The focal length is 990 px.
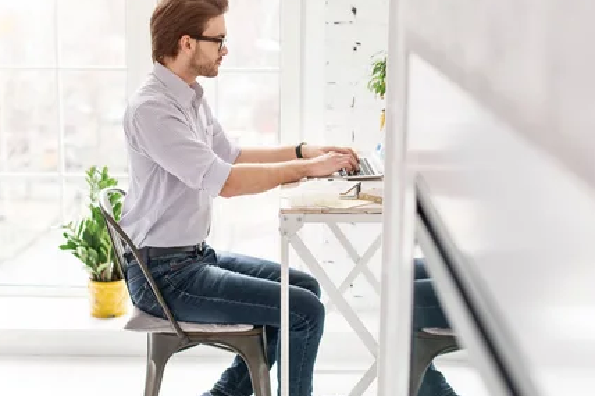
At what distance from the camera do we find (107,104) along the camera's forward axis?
13.4 ft

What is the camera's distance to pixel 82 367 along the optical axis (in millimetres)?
3750

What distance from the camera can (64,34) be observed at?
13.2ft

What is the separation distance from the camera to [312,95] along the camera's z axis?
12.9 feet

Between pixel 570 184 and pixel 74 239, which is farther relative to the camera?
pixel 74 239

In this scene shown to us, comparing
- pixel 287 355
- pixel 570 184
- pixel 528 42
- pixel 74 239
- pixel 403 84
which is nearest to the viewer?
pixel 570 184

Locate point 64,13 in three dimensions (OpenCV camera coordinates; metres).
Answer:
(-0.95, -0.75, 4.01)

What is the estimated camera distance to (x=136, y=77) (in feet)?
13.2

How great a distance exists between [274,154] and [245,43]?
82cm

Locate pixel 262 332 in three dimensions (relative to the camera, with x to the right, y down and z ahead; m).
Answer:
(-0.10, 0.37, 2.75)

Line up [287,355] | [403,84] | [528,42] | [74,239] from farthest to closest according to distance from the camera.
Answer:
1. [74,239]
2. [287,355]
3. [403,84]
4. [528,42]

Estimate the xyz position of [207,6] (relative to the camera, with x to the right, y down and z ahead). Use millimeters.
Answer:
(-264, -566, 2908)

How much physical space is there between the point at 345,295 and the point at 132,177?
1.33m

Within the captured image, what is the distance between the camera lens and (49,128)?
161 inches

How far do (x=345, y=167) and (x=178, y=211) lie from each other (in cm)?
52

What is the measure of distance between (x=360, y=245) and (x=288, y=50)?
0.83m

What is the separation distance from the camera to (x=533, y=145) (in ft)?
0.96

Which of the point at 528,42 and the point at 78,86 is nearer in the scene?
the point at 528,42

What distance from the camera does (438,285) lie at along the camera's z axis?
0.50m

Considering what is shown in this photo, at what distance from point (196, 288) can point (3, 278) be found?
179 centimetres

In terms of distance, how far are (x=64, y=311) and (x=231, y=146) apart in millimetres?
1199

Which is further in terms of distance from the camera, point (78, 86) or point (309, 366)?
point (78, 86)

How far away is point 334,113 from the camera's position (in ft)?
12.7
